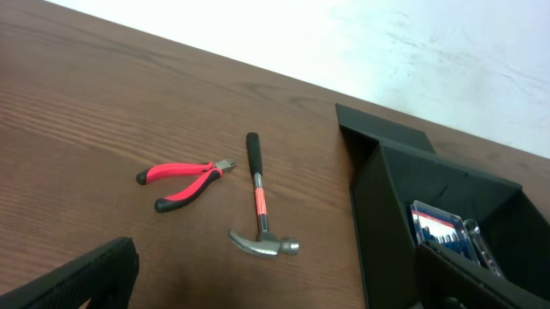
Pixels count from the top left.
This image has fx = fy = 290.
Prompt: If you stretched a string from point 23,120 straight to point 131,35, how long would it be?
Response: Close to 0.294 metres.

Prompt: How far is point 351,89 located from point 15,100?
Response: It comes to 0.547 metres.

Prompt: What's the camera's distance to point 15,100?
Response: Close to 0.325 metres.

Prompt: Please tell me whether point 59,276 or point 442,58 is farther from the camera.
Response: Point 442,58 is more distant.

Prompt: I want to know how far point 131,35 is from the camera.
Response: Estimated at 0.534 metres.

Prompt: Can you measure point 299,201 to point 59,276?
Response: Looks like 0.282 metres.

